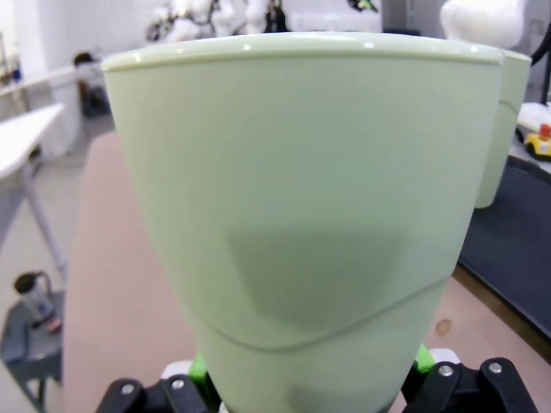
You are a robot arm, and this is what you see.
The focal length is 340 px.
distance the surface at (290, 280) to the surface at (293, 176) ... 0.021 metres.
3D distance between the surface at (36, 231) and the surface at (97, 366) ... 2.293 metres.
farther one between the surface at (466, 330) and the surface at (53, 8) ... The surface at (53, 8).
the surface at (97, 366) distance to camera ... 0.182 metres.
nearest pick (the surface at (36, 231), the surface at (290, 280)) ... The surface at (290, 280).
